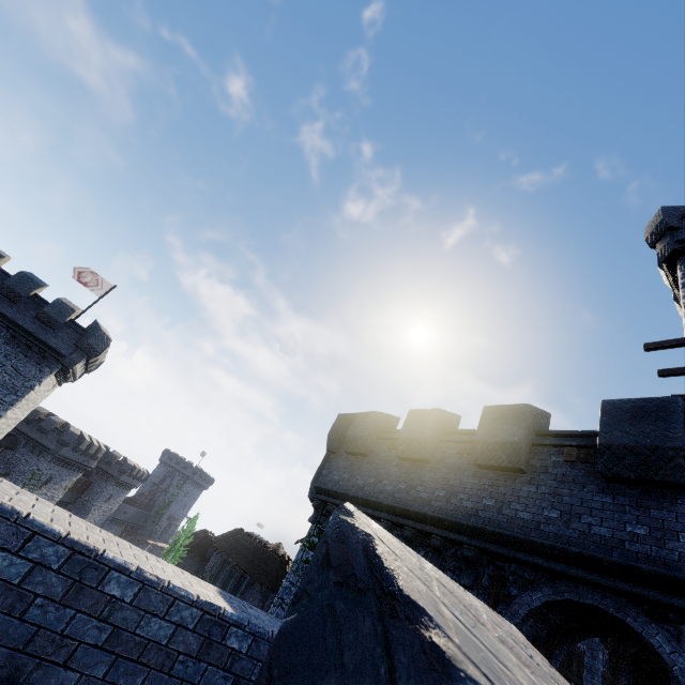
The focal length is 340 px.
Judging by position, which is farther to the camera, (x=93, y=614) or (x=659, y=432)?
(x=659, y=432)

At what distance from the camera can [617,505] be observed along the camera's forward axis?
22.6ft

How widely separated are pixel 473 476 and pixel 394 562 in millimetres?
9737

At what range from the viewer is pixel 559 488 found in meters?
7.85

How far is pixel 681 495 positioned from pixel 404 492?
6.56 meters

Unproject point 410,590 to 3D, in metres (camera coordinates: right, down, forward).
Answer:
(0.18, 0.66, 0.91)

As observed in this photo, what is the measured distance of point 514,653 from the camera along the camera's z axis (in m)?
1.19

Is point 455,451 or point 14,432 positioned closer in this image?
point 455,451

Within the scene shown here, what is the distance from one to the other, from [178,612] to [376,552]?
3905 mm

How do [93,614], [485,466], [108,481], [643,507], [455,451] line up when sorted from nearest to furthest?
[93,614] < [643,507] < [485,466] < [455,451] < [108,481]

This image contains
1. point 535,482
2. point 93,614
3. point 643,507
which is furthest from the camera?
point 535,482

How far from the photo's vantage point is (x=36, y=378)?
2247 centimetres

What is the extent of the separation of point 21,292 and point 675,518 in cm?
3169

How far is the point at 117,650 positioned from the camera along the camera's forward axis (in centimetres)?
330

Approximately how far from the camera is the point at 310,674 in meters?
0.89

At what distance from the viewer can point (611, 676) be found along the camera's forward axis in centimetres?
1413

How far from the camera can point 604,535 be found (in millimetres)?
6723

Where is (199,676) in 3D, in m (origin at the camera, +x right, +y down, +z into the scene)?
(-1.52, 3.57, 3.65)

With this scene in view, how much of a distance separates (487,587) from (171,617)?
729cm

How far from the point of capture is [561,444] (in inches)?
331

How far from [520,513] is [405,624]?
8.95 meters

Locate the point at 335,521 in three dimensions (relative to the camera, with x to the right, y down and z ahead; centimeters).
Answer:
(-2, 64, 121)

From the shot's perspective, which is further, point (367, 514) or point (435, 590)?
point (367, 514)
